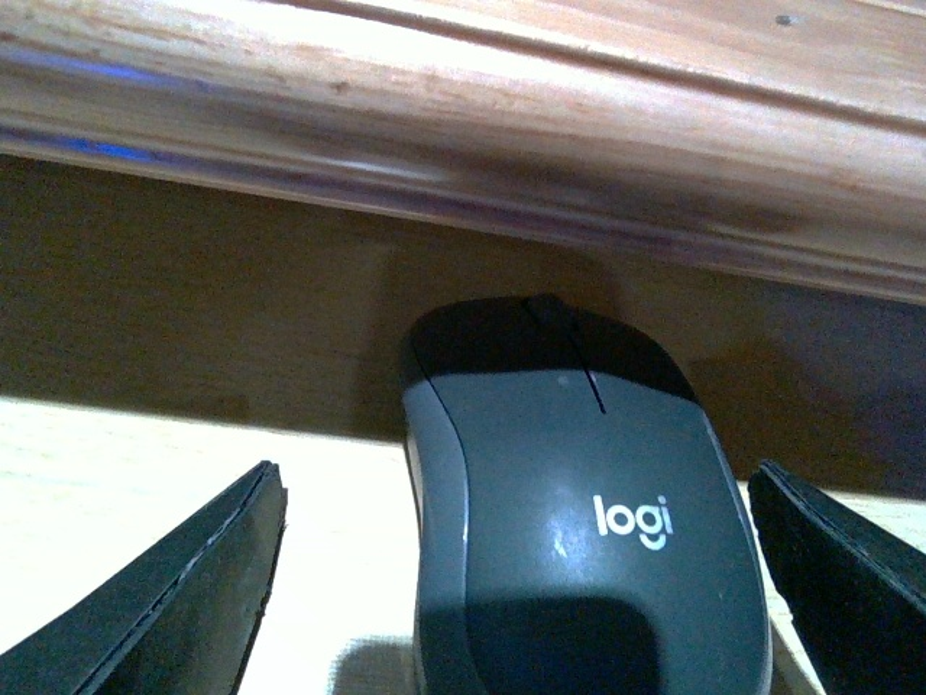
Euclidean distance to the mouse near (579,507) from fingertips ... 1.5 centimetres
